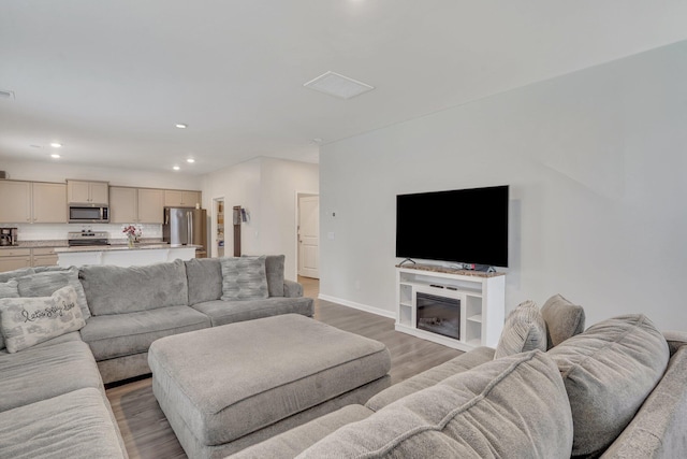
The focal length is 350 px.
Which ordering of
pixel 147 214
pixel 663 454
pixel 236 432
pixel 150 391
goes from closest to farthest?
pixel 663 454 → pixel 236 432 → pixel 150 391 → pixel 147 214

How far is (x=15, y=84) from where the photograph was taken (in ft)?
11.0

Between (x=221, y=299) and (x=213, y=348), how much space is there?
1647 mm

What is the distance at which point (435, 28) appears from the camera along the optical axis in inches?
95.5

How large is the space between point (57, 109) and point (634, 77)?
5840mm

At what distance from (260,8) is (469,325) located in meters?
3.32

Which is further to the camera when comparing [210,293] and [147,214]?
[147,214]

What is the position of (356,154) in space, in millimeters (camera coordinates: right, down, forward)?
(203, -1136, 5234)

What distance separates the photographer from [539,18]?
231cm

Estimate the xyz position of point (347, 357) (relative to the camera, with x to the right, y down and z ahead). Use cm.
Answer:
(2, 80, 217)

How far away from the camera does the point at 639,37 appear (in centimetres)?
253

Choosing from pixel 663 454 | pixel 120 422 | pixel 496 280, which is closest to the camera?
pixel 663 454

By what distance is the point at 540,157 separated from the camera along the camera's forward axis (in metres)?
3.32

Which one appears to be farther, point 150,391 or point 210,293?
point 210,293

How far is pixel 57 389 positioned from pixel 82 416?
1.42 ft

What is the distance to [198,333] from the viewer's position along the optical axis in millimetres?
2510

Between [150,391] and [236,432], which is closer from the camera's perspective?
[236,432]

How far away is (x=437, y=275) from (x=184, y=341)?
258 centimetres

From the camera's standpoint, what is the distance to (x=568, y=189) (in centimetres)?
314

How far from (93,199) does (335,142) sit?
5.71 meters

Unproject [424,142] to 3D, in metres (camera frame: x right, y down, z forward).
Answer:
(1.01, -1.09, 4.33)

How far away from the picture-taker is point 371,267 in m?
4.99

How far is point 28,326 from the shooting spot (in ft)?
7.70
